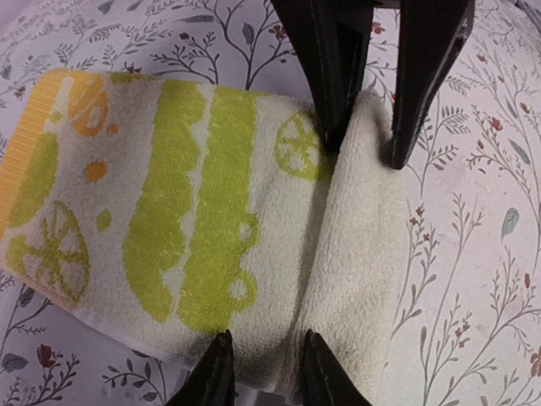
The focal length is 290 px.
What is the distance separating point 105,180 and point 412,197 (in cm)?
14.5

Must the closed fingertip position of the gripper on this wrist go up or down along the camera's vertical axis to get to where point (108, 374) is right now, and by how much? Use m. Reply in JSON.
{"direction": "down", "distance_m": 0.024}

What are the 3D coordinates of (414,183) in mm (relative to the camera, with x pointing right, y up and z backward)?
(74, 7, -132)

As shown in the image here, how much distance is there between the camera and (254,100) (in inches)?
5.07

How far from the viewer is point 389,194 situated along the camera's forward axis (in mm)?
108

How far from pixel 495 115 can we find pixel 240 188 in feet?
0.61

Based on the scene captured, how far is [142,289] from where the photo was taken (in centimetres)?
9.7

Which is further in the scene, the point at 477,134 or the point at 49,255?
the point at 477,134

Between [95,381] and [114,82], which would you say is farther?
[114,82]

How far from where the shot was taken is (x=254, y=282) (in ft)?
0.34

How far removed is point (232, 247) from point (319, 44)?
0.08 m

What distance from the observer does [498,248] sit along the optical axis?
0.387 feet

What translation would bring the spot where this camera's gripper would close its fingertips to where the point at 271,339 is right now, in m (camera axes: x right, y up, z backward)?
(0.001, 0.002, 0.000)

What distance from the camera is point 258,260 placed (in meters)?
0.10

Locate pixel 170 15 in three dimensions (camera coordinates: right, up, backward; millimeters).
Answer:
(-79, 148, -192)

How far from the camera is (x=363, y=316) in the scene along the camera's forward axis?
0.299 ft

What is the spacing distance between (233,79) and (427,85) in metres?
0.11

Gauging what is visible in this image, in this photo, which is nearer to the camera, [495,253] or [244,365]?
[244,365]

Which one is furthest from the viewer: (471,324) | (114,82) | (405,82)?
(114,82)

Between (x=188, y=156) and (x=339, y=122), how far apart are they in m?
0.07

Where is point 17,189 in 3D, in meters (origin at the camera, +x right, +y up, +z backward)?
(-0.131, 0.005, -0.111)

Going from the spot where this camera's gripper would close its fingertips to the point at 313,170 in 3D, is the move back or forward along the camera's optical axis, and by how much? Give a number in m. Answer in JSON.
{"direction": "forward", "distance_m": 0.023}

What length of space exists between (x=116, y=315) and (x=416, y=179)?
14.9 centimetres

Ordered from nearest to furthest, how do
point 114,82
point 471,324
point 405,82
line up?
point 405,82 < point 471,324 < point 114,82

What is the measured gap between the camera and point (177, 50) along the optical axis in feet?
0.56

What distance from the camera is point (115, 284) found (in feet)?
0.32

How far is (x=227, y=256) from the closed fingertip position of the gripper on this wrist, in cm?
3.6
